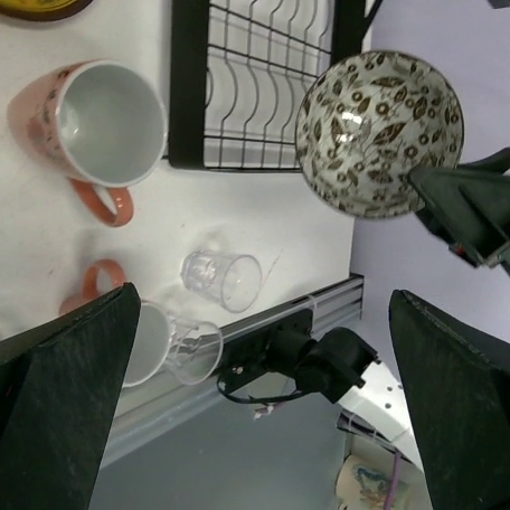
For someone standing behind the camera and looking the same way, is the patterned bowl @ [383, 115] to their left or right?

right

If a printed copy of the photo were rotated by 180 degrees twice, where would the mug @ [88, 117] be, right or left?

left

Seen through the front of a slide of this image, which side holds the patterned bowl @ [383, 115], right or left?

right

